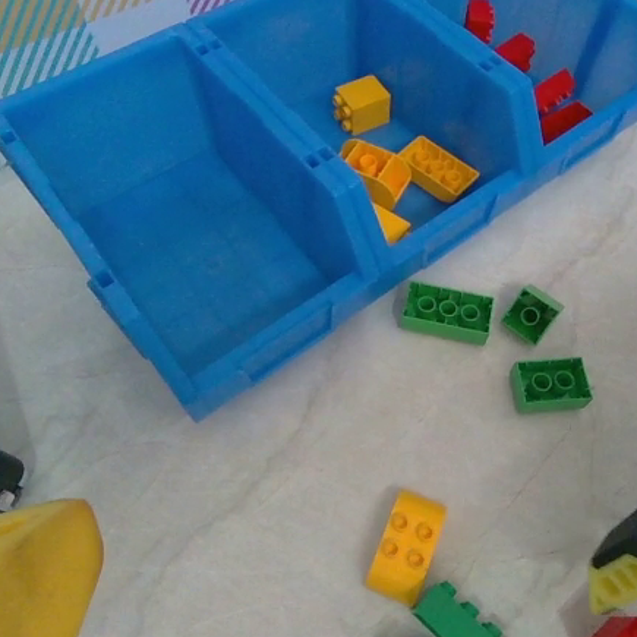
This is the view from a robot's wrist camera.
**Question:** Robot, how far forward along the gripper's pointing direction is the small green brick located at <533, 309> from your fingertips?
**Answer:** 31.0 cm

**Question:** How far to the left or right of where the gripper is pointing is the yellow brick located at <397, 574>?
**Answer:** right: 0.9 cm

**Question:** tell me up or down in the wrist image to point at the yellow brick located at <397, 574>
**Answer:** down

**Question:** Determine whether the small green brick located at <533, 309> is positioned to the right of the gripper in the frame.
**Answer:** yes

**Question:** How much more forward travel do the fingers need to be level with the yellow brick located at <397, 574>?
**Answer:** 16.5 cm

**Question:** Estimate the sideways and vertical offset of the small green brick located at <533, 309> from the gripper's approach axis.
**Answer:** right: 11.1 cm / down: 11.0 cm

